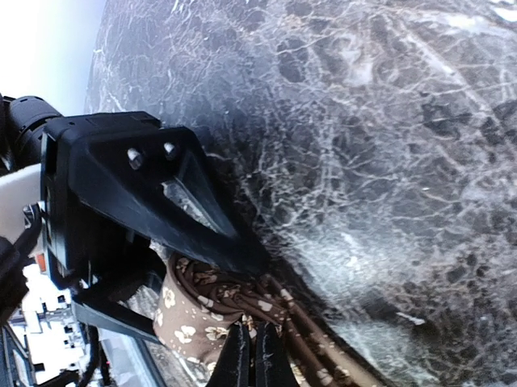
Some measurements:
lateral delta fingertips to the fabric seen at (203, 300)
Estimate: 1.7 centimetres left.

